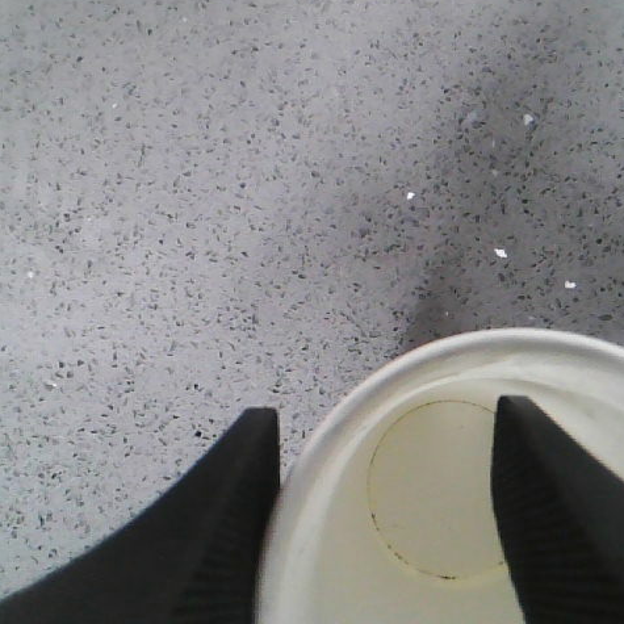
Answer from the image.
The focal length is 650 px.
Input: fingertips to the cup, forward component along the gripper's axis only?
Output: Close to 2.5 inches.
Input: sideways and vertical correction to aim the gripper at the cup?
Output: 0.1 inches to the left and 3.3 inches down should do it.
